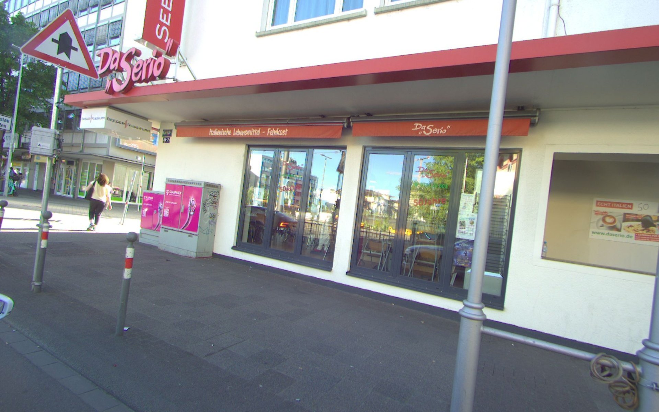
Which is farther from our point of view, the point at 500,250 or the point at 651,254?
the point at 651,254

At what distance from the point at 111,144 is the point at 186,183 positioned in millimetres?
21000

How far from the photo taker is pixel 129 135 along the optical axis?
899 cm

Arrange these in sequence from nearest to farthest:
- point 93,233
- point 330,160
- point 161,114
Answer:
point 161,114 < point 93,233 < point 330,160

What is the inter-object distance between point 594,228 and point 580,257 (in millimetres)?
564

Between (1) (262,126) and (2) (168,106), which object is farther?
(2) (168,106)

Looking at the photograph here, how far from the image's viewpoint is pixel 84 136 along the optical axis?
85.9 feet

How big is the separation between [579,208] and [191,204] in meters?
8.11

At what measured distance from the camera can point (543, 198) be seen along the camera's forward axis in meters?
4.99

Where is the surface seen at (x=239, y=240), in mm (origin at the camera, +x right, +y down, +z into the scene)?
(-2156, 579, 7937)

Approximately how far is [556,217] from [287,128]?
5548 mm

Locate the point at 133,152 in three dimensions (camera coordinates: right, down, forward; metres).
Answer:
(-15.04, -4.62, 25.79)

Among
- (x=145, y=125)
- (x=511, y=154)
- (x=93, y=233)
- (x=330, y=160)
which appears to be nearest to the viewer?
(x=511, y=154)

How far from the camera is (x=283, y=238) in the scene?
12.5 m

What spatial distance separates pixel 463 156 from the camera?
5.59 meters

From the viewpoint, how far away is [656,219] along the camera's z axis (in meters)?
5.86

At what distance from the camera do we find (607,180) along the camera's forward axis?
245 inches

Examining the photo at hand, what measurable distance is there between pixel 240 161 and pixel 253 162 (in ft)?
1.05

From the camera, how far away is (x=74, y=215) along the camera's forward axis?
15.6 meters

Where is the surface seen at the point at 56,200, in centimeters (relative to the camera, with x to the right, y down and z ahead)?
(-1879, -98, 2316)

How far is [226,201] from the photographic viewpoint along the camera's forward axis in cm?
810

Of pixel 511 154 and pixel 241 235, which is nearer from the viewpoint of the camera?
pixel 511 154

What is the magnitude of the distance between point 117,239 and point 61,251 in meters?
2.52
